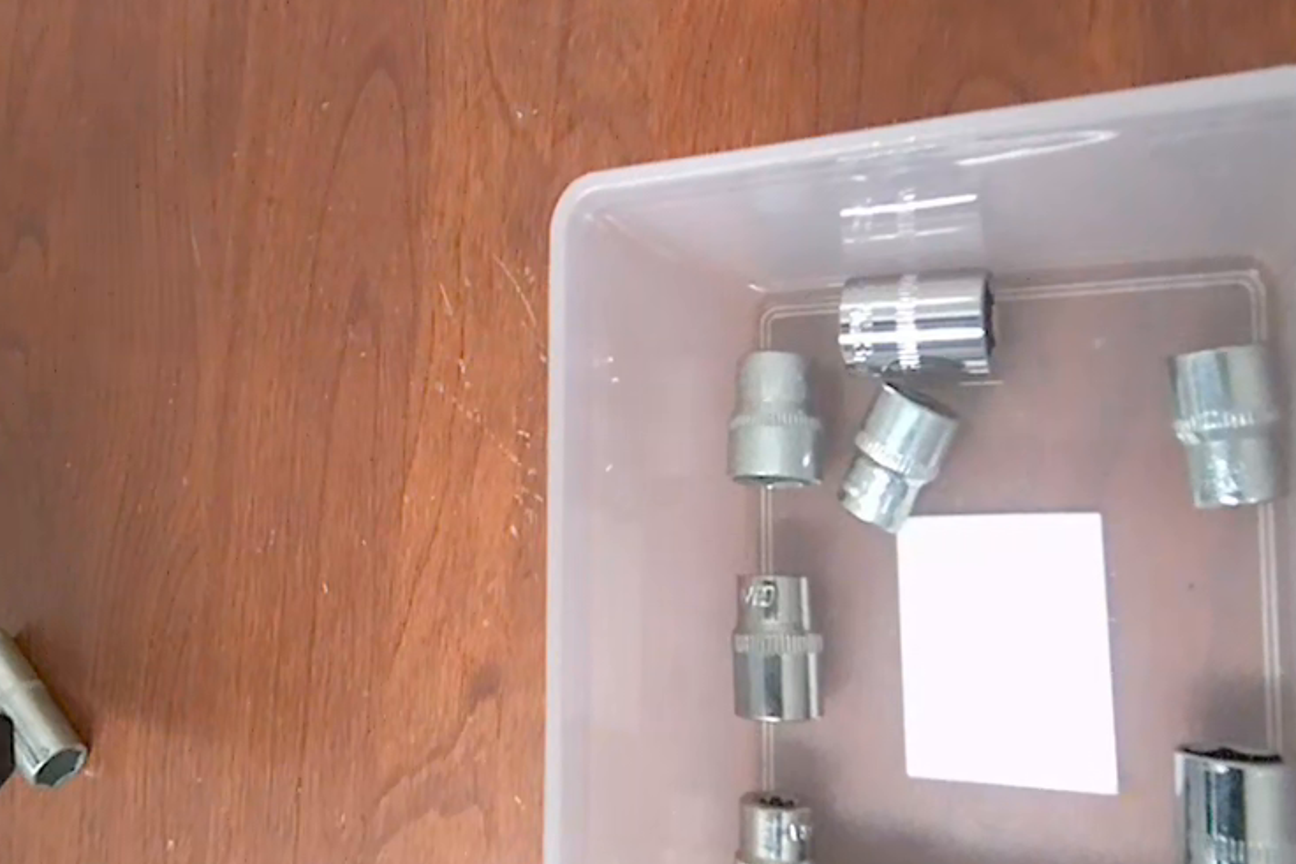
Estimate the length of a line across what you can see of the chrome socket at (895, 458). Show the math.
True size ≈ 2.3 cm
Edges: (867, 522), (923, 398)
Size in pixels = √((923 − 867)² + (522 − 398)²) = 136 px
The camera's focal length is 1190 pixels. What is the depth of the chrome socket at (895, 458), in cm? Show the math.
Distance = focal length × true size ÷ size in pixels = 1190 × 2.3 ÷ 136 = 20.1 cm
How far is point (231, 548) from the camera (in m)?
0.314
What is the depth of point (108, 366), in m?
0.343
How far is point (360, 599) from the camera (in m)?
0.292
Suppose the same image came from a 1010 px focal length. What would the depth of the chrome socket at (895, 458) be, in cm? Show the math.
Distance = focal length × true size ÷ size in pixels = 1010 × 2.3 ÷ 136 = 17.1 cm
